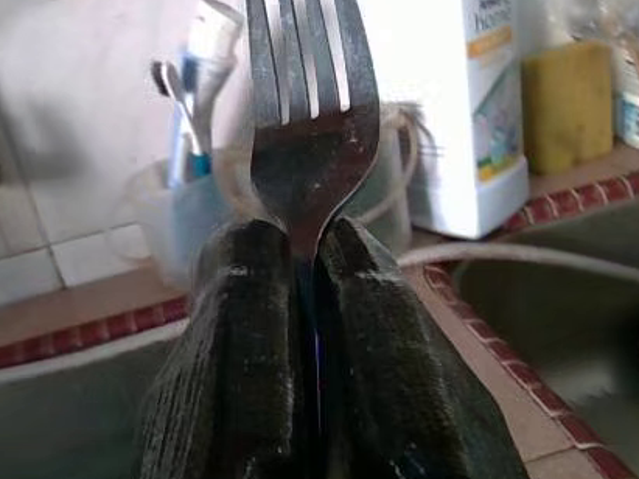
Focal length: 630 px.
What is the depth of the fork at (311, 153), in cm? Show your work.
Physical size: about 2.2 cm
Endpoints: (251, 156), (376, 151)
Apparent size = sqrt((376 - 251)^2 + (156 - 151)^2) = 125 px
Depth = focal length * physical size / apparent size = 630 * 2.2 / 125 = 11.1 cm
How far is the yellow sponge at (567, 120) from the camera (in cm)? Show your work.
Physical size: about 9.4 cm
Endpoints: (567, 45), (567, 168)
Apparent size = 168 - 45 = 123 px
Depth = focal length * physical size / apparent size = 630 * 9.4 / 123 = 48.1 cm
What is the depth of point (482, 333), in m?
0.333
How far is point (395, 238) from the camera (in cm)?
39.6
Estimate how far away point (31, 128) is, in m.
0.446
